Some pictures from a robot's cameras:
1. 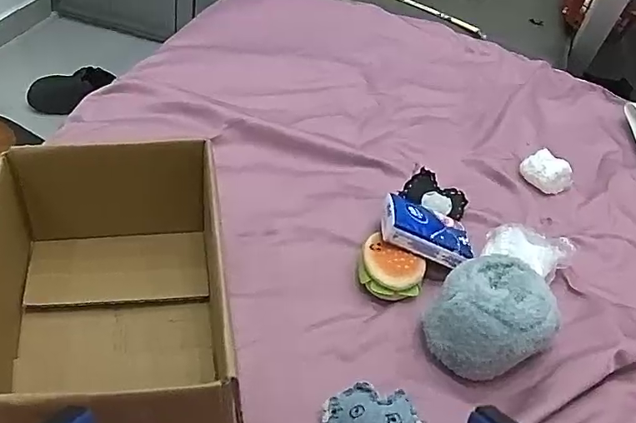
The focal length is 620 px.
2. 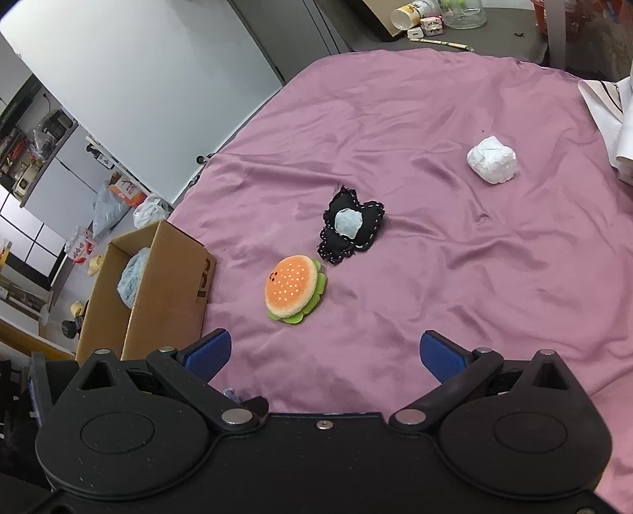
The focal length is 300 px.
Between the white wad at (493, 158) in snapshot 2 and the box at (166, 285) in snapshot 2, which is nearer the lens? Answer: white wad
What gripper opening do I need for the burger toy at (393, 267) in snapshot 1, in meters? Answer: 0.05
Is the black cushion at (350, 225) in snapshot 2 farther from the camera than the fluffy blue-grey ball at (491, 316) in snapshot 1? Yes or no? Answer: no
